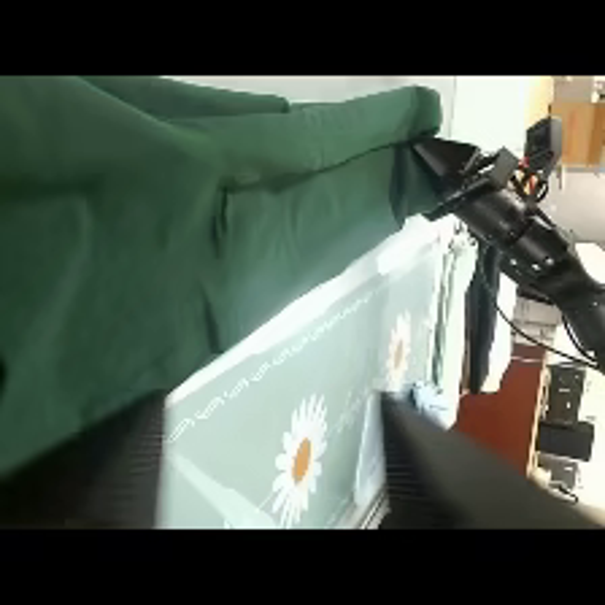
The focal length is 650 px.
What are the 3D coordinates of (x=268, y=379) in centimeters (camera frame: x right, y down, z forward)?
(-1.0, 5.0, 48.7)

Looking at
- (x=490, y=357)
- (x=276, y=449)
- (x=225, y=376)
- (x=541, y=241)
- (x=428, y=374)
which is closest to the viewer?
(x=225, y=376)

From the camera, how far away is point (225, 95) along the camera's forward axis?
1.185ft

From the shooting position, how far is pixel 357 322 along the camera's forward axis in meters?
0.670

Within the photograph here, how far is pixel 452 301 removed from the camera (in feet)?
3.637

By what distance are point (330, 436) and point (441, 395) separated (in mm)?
406

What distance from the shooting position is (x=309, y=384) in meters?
0.566

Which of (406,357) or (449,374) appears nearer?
(406,357)

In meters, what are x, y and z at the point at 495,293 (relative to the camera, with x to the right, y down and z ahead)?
(0.442, -0.041, 1.342)

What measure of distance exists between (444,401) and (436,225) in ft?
0.855

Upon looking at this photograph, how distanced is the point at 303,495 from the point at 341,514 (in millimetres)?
143

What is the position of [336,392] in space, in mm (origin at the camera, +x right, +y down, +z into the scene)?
(53, 79, 638)

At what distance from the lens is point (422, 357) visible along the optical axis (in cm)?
100.1

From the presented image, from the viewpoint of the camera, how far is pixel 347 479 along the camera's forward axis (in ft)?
2.354

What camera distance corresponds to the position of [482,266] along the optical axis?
4.227 feet

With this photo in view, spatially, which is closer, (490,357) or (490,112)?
(490,112)

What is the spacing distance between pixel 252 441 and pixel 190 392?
10.6 centimetres

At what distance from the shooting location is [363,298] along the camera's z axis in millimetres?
672

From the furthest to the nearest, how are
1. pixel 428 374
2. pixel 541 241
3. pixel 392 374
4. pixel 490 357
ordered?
pixel 490 357
pixel 428 374
pixel 392 374
pixel 541 241

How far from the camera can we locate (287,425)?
0.536 m

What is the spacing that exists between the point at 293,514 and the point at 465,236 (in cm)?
69.2

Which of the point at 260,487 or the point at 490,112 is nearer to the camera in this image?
the point at 260,487

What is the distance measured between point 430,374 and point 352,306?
0.483 meters
